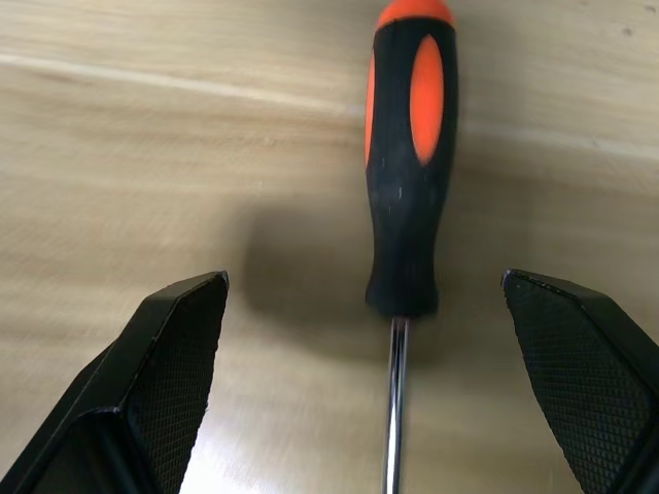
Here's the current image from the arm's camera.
Operator: How much is the distance from the spot at (55,71) to the black-and-orange handle @ (409,153)?
A) 23.4 centimeters B) 5.1 centimeters C) 10.9 centimeters
Robot: C)
Operator: In this picture, how far from the camera is the spot at (145,269)?
A) 24.8 centimeters B) 53.5 centimeters C) 11.5 centimeters D) 115.4 centimeters
Robot: C)
Operator: Does the spot at (119,104) lie beyond 5.6 centimeters of the camera?
A) No B) Yes
Robot: B)
Operator: Camera distance of the black-and-orange handle @ (409,153)?
A) 10.5 centimeters B) 7.1 centimeters
Robot: A)
Operator: how far away is the spot at (354,376) from the camera in this shot
A) 7.9 centimeters B) 11.3 centimeters C) 22.7 centimeters D) 16.0 centimeters
Robot: B)
